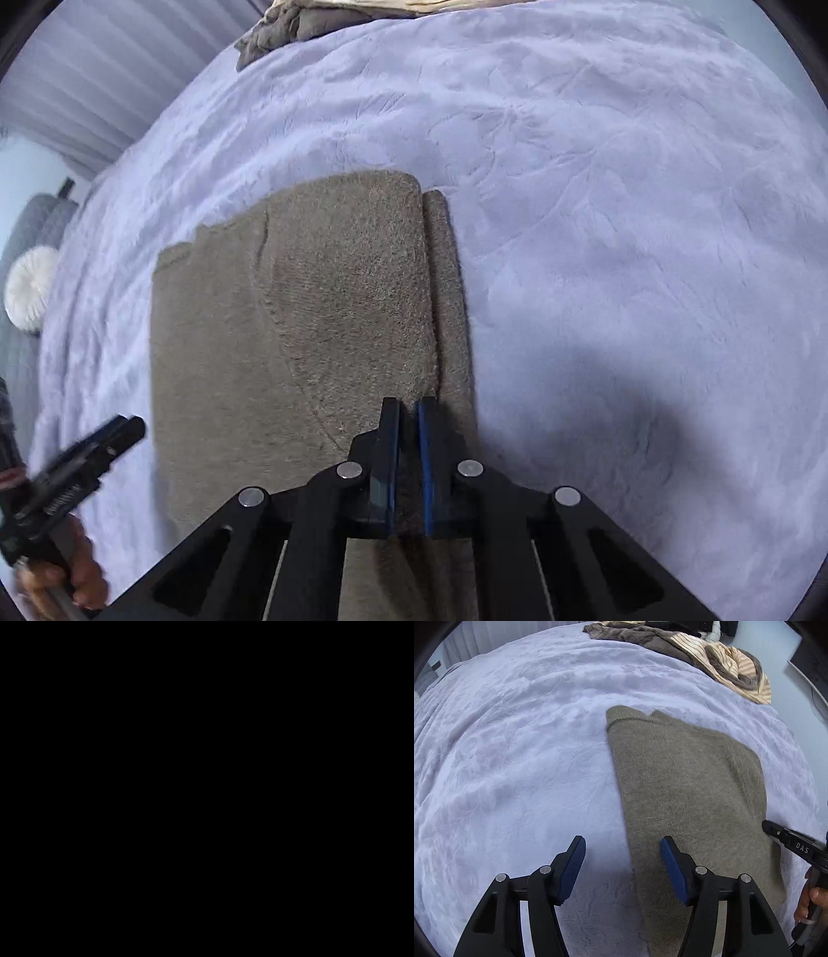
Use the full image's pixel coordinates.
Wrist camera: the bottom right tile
Of the spot at [683, 775] and the lilac plush bedspread located at [517, 763], nearest the camera position is the spot at [683, 775].
The spot at [744, 777] lies at roughly 16 cm from the camera.
Looking through the camera, the spot at [628, 845] is about 16 cm away.
In camera coordinates, the spot at [639, 756] has a depth of 16 cm.
Measured from the camera, the spot at [682, 826] is 13 cm away.
The distance from the lilac plush bedspread located at [517, 763] to the spot at [682, 826] is 21 cm.
From where the picture was taken, the spot at [582, 929] is about 12 cm away.
